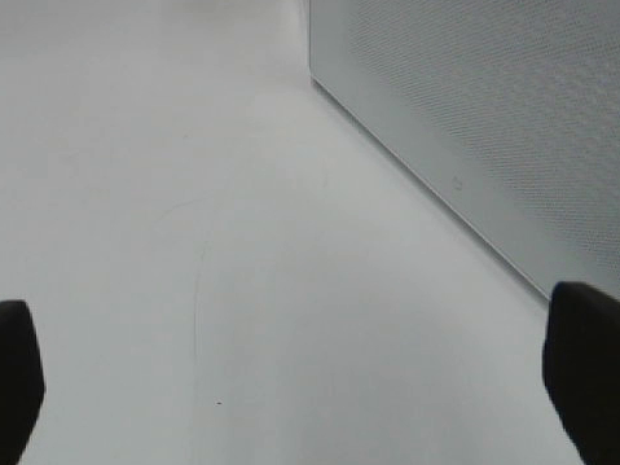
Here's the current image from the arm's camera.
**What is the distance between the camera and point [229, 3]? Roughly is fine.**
609 millimeters.

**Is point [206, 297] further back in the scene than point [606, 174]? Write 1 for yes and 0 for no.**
1

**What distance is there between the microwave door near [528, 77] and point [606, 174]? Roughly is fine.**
62 millimeters.

